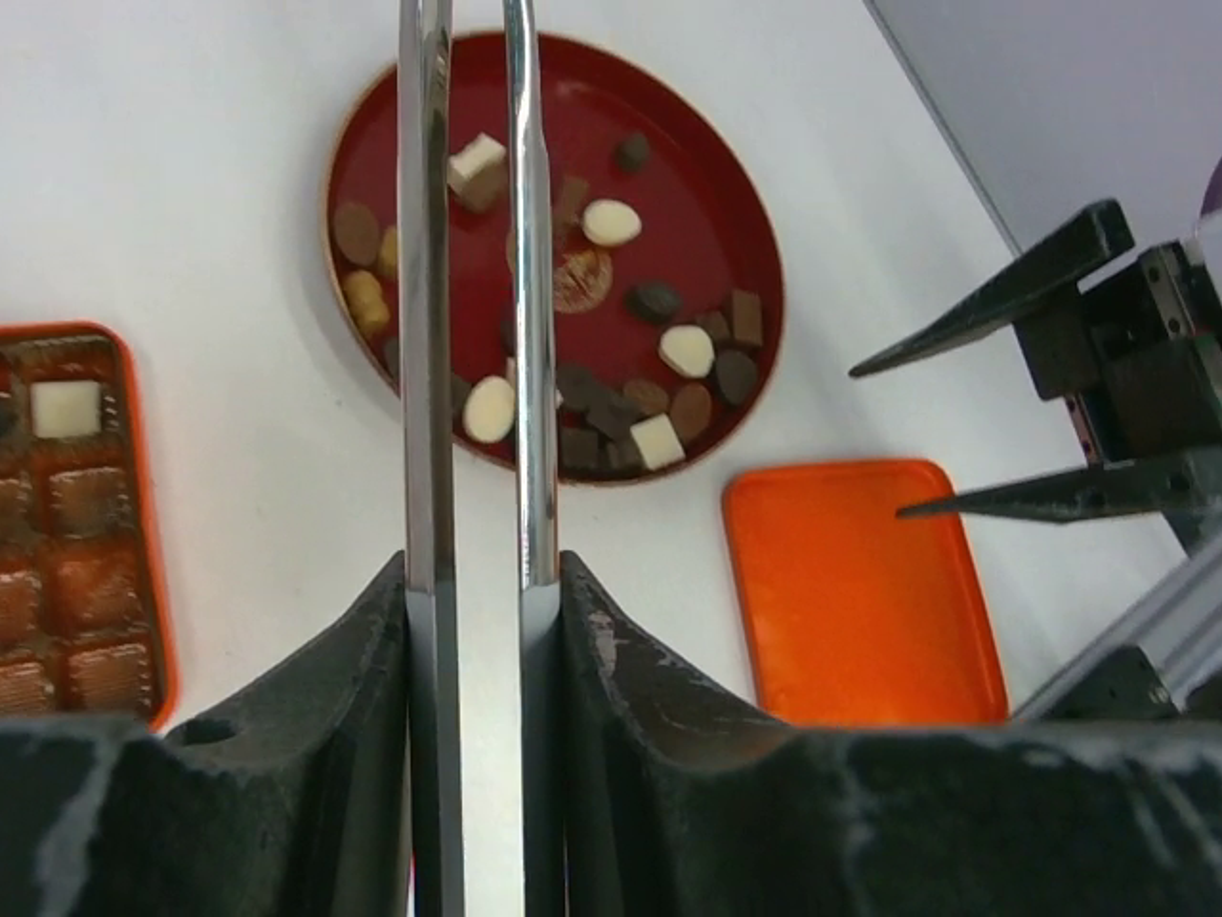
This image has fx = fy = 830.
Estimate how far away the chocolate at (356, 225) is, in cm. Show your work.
Real size ≈ 3.5 cm
Opposite edges: (356, 203), (356, 264)
Size in the image = 264 - 203 = 61 px
Distance from the camera = focal length × real size / size in the image = 830 × 3.5 / 61 = 47.6 cm
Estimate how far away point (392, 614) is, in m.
0.108
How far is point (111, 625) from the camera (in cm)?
37.7
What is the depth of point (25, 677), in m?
0.358
